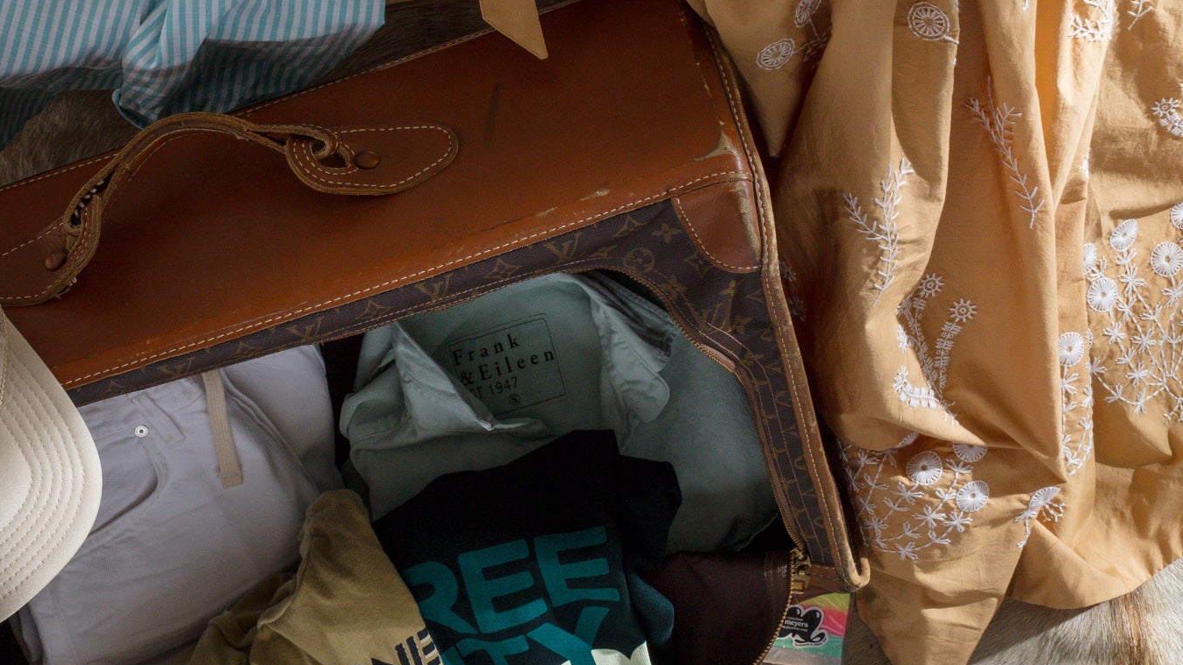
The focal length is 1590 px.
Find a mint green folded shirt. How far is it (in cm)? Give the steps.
Position in the image: (553, 393)
Edge pixels: (359, 368), (757, 436)
Apparent size = √((757 − 359)² + (436 − 368)²) = 404 px
Physical size ≈ 29.0 cm
Depth = focal length × physical size / apparent size = 1590 × 29.0 / 404 = 114.1 cm
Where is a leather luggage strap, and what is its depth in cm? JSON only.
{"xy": [292, 141], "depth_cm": 92.7}
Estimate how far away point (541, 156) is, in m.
0.933
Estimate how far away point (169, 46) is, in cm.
98.3
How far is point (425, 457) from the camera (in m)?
1.140
